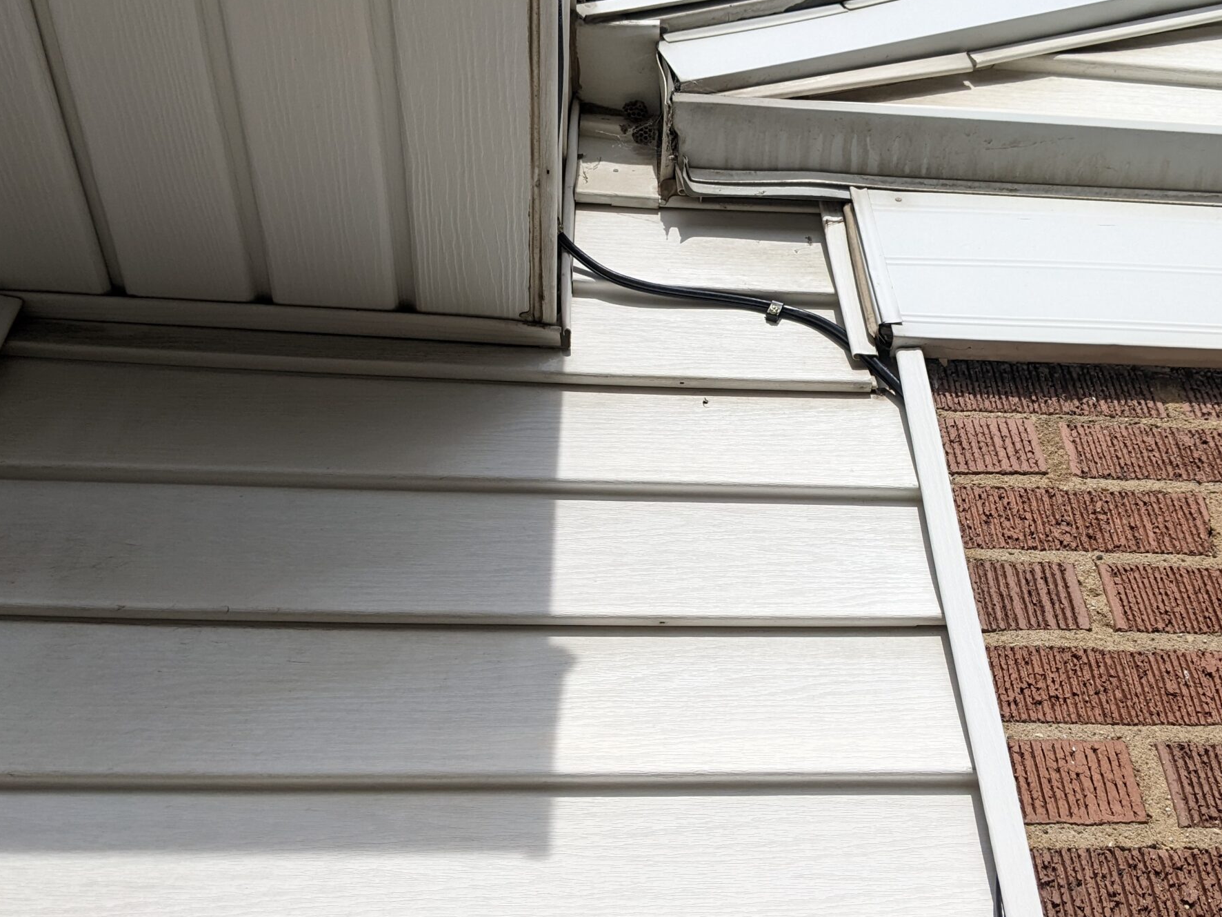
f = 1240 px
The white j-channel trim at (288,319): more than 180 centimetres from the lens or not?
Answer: No.
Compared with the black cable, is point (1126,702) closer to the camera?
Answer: Yes.
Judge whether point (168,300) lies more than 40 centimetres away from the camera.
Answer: Yes.
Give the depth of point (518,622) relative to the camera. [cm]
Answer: 82.4 centimetres.
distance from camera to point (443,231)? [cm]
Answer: 87.8 centimetres.
